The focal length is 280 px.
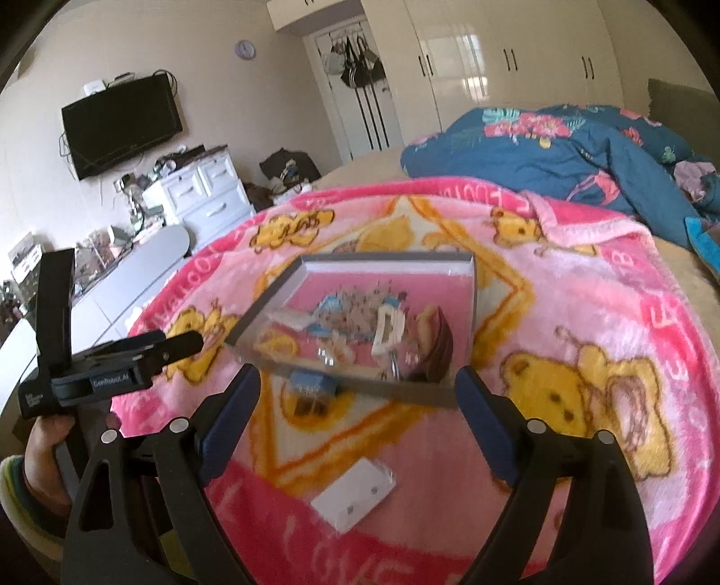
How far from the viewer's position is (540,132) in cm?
42.7

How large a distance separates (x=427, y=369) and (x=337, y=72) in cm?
358.3

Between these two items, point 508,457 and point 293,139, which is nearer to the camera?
point 508,457

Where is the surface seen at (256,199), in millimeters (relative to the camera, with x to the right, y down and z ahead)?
(-660, -630, 1641)

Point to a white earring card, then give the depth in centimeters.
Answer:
[355,497], 18.2 centimeters

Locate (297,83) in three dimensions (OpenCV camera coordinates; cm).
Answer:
(-68.8, -241.0, 239.1)

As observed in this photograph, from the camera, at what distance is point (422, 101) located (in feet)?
6.878

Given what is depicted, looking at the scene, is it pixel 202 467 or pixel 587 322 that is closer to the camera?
pixel 202 467

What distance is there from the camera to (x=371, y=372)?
29.9 centimetres

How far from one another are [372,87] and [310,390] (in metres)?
3.484

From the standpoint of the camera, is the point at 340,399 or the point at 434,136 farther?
the point at 434,136

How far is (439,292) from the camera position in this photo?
37.9 cm

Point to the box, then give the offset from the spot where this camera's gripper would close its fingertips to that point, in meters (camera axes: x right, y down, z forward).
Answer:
(266, 310), offset (-0.147, -0.014, 0.293)

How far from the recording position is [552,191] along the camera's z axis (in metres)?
0.464

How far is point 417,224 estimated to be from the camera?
56.5cm

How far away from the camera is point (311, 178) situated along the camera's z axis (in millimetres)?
2208

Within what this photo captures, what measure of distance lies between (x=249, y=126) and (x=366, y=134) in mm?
1639

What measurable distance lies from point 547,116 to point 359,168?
961mm

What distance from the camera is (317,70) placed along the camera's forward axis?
2594mm
